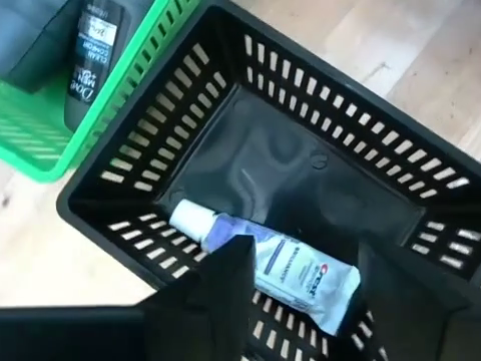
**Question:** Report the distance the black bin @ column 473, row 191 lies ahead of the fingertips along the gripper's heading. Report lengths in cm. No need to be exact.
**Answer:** 3 cm

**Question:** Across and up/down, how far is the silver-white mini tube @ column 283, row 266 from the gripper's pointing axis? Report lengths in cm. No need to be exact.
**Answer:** 1 cm to the left and 4 cm down

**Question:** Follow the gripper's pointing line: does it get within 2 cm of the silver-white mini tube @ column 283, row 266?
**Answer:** Nope

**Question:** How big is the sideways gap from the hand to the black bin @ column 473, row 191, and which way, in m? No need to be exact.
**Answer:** 0.07 m to the right

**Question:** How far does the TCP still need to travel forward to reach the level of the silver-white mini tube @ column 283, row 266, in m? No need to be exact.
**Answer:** 0.04 m

